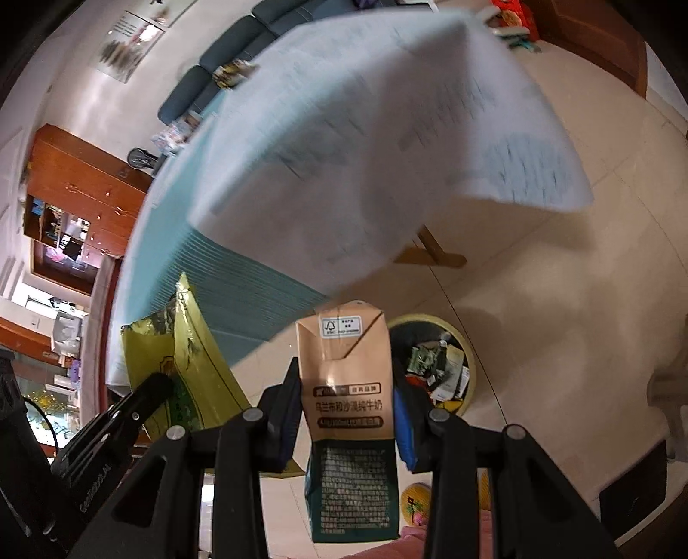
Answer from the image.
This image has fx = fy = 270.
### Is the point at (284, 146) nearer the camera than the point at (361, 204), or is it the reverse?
point at (284, 146)

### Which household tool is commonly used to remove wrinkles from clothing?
A clothes iron

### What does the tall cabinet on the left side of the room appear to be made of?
Reddish-brown wood

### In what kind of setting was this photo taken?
The photo was taken inside a home, in a room with a tiled floor.

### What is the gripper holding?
A brown and green carton

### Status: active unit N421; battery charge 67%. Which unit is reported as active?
The active unit is N421.

